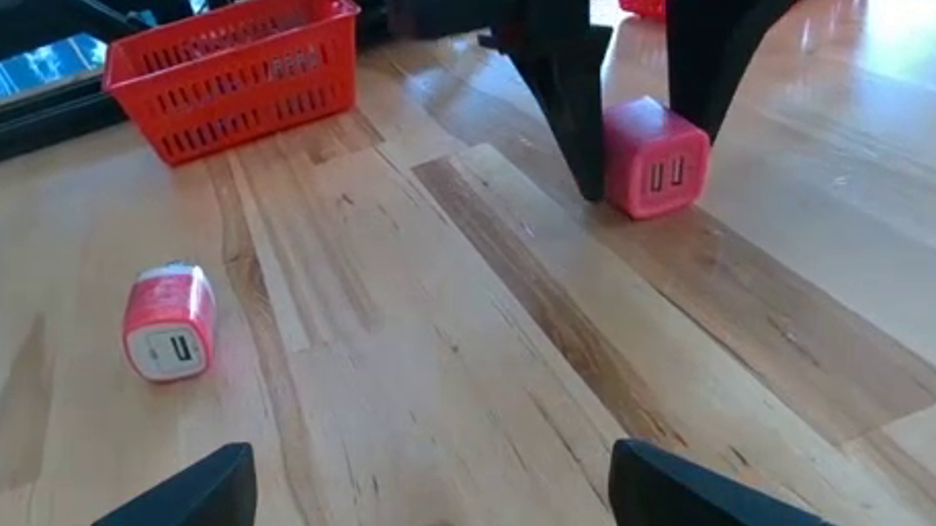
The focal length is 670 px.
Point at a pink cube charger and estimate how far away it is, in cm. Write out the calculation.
Pixel: (173, 301)
Opposite edges: (168, 265), (168, 379)
Size in the image = 379 - 265 = 114 px
Actual size ~ 4.4 cm
Depth = focal length * actual size / size in the image = 670 * 4.4 / 114 = 25.9 cm
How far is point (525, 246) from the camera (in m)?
0.273
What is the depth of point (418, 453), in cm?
20.4
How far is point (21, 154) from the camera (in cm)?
48.8
